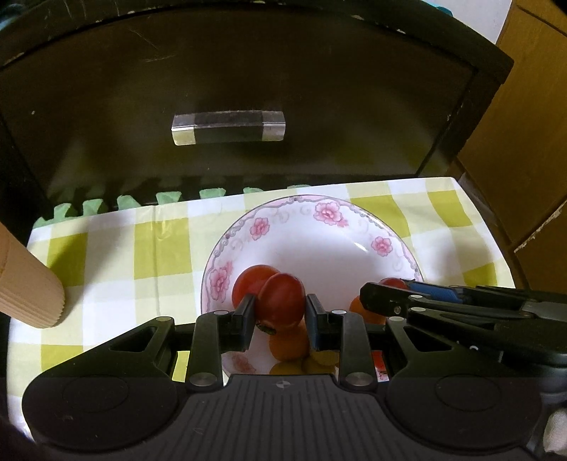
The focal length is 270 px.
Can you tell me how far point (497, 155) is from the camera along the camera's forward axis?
0.55 m

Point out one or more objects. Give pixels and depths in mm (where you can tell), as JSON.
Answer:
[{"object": "pink ribbed roll", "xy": [28, 283]}, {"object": "floral-rimmed white plate", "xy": [329, 212], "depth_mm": 239}, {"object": "clear handle", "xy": [228, 128]}, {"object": "red cherry tomato", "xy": [281, 298], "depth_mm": 143}, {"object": "green-checked tablecloth", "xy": [106, 255], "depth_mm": 211}]

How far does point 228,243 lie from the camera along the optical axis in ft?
0.67

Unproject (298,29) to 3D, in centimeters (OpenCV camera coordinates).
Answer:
(1.1, -14.6, 14.0)

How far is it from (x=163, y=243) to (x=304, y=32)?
0.21 metres

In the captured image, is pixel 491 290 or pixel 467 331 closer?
pixel 467 331

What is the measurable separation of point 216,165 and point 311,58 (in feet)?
0.43

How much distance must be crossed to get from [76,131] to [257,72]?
0.17 meters

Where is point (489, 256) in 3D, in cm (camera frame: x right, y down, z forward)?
(25.8, 2.0, 25.7)

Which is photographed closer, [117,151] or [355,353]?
[355,353]

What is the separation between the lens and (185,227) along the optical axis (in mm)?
239

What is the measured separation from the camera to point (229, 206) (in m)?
0.26

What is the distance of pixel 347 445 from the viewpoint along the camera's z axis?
1.53 inches

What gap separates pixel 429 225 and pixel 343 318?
231 millimetres

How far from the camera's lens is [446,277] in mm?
247

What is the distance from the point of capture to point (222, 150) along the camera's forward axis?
22.7cm

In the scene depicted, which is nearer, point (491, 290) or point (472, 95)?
point (491, 290)

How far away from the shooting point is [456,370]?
0.181 ft
